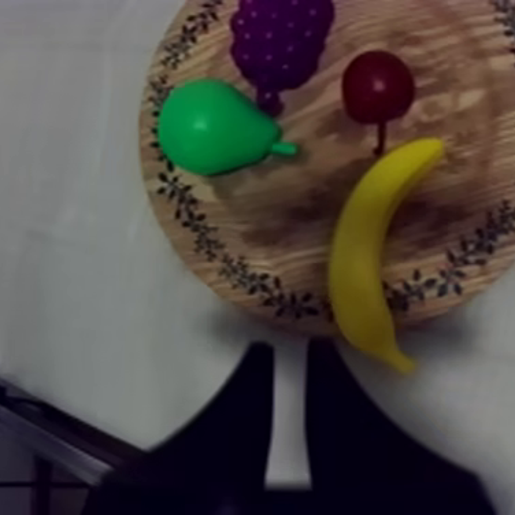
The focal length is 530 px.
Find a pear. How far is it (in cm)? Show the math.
Location: (210, 128)
Opposite edges: (158, 140), (263, 112)
Size in pixels = √((263 - 158)² + (140 - 112)²) = 109 px
True size ≈ 7.0 cm
Distance from the camera = focal length × true size / size in pixels = 530 × 7.0 / 109 = 34.0 cm
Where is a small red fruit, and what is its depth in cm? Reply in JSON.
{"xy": [378, 85], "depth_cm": 31.2}
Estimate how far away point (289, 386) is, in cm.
36.1
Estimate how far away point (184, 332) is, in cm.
37.9
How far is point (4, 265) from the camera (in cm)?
41.7
